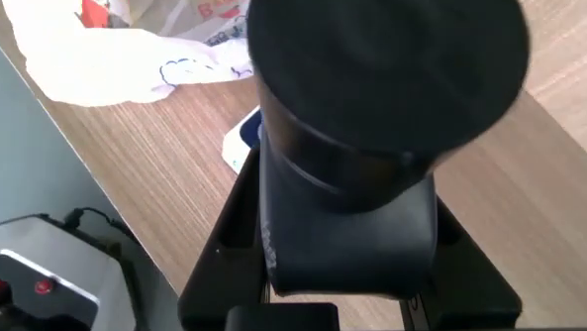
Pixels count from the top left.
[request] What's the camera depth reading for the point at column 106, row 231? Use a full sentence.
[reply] The point at column 106, row 231 has a depth from the camera of 87.9 cm.
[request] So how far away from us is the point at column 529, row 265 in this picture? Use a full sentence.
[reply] The picture puts the point at column 529, row 265 at a depth of 34.1 cm.
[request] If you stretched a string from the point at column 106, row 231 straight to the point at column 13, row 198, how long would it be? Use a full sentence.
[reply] As the crow flies, the point at column 106, row 231 to the point at column 13, row 198 is 26.0 cm.
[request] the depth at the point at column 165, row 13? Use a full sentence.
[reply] Judging by eye, the point at column 165, row 13 is 37.1 cm from the camera.
